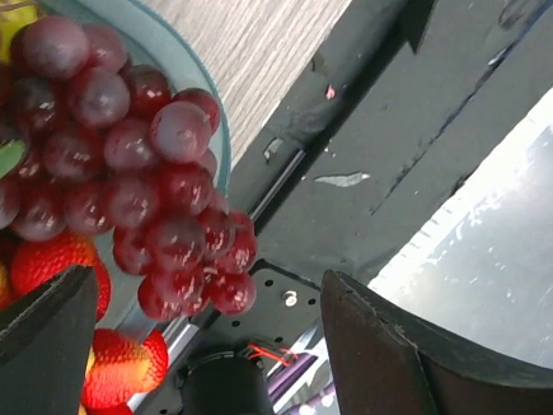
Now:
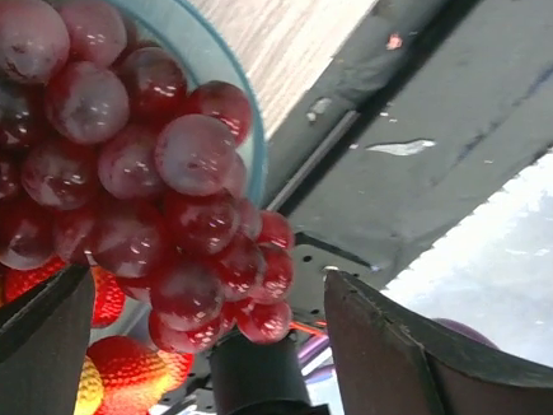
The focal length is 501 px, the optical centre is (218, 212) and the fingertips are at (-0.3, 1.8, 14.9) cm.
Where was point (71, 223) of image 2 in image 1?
[81, 193]
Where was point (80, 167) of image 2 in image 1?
[90, 148]
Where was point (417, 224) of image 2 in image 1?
[363, 251]
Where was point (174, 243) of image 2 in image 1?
[163, 205]
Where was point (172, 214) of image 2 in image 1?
[161, 183]
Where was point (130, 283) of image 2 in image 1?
[130, 237]
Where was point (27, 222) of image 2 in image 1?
[43, 197]
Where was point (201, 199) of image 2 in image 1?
[185, 167]
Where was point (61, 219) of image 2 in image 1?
[72, 192]
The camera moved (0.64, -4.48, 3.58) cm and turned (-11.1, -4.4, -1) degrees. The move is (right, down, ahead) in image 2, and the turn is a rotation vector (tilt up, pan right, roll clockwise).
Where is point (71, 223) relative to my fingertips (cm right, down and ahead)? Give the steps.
In image 1: (81, 193)
Lens distortion: small
Without the rotation = (81, 193) rotated by (11.1, 4.4, 1) degrees = (120, 93)
Disparity in y = 93 − 223 = -130 px
Pixels from centre = 93 − 212 = -119 px
Depth = (focal length × move down − pixels from centre × move ahead) ÷ disparity = (501 × (-4.48) − (-119) × 3.58) ÷ (-130) = (-2244.48 − (-426.02)) ÷ (-130) = -1818.46 ÷ (-130) = 14.0 cm
Right of the camera = (x − centre x) × depth ÷ focal length = (71 − 218) × 14.0 ÷ 501 = -4.1 cm
Down from the camera = (y − centre y) × depth ÷ focal length = (223 − 212) × 14.0 ÷ 501 = 0.3 cm
Offset = (right, down, depth) − fingertips = (-4.1, 0.3, 14.0) − (-0.3, 1.8, 14.9) = (-3.8, -1.5, -0.9) cm
Between the fingers? maybe
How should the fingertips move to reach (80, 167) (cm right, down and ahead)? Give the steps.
In image 1: (90, 148)
Lens distortion: small
Without the rotation = (90, 148) rotated by (11.1, 4.4, 1) degrees = (128, 45)
Disparity in y = 45 − 167 = -122 px
Pixels from centre = 45 − 212 = -167 px
Depth = (focal length × move down − pixels from centre × move ahead) ÷ disparity = (501 × (-4.48) − (-167) × 3.58) ÷ (-122) = (-2244.48 − (-597.86)) ÷ (-122) = -1646.62 ÷ (-122) = 13.5 cm
Right of the camera = (x − centre x) × depth ÷ focal length = (80 − 218) × 13.5 ÷ 501 = -3.7 cm
Down from the camera = (y − centre y) × depth ÷ focal length = (167 − 212) × 13.5 ÷ 501 = -1.2 cm
Offset = (right, down, depth) − fingertips = (-3.7, -1.2, 13.5) − (-0.3, 1.8, 14.9) = (-3.4, -3.0, -1.4) cm
Between the fingers? no
